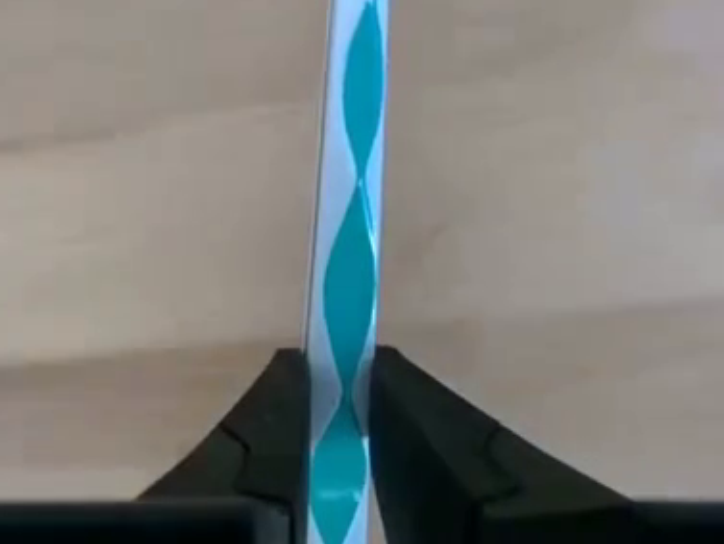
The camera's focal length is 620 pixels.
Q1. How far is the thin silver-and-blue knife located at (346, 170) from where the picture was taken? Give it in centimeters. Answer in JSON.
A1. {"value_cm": 10.2}

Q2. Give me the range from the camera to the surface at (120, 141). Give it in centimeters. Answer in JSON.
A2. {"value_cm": 12.0}

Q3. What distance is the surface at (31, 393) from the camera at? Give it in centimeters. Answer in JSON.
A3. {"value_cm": 12.9}

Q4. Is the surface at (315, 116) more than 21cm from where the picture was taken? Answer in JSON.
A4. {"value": false}

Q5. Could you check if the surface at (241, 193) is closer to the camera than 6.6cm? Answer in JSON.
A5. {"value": false}

